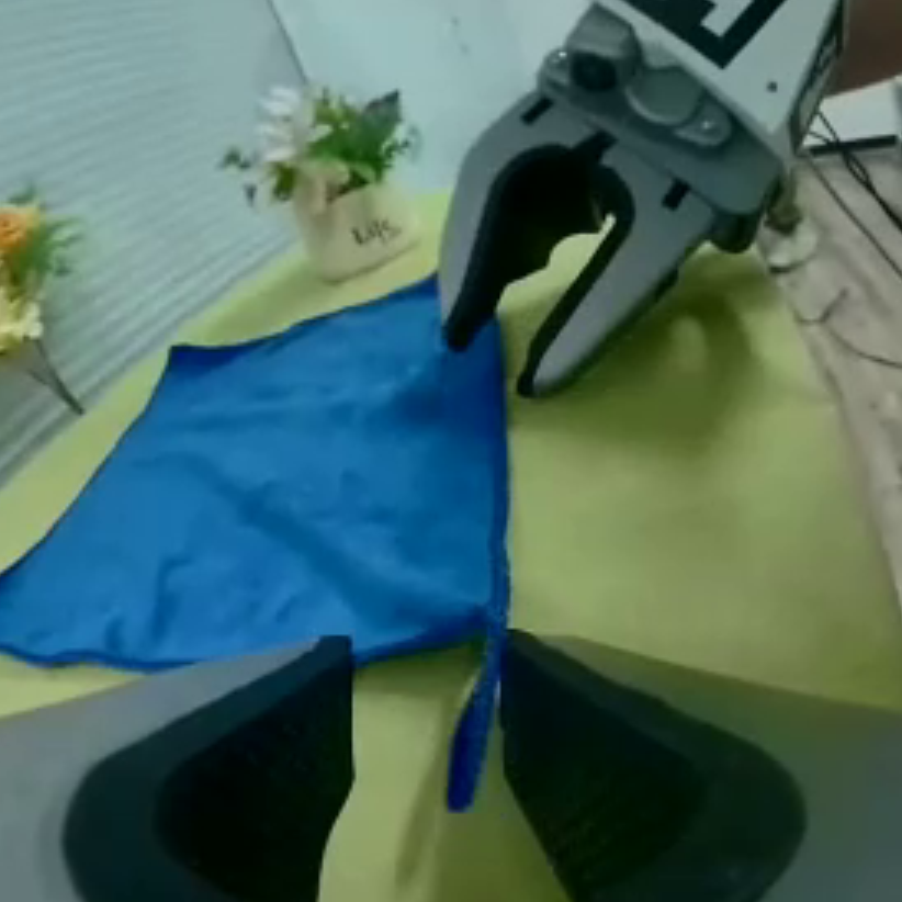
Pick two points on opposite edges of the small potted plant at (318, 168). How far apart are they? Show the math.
Physical size: about 16.4 cm
Edge pixels: (315, 264), (321, 90)
Size in the image = sqrt((321 - 315)^2 + (264 - 90)^2) = 174 px
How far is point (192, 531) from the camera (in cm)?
19.9
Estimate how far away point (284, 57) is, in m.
0.805
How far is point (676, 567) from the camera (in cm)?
11.9
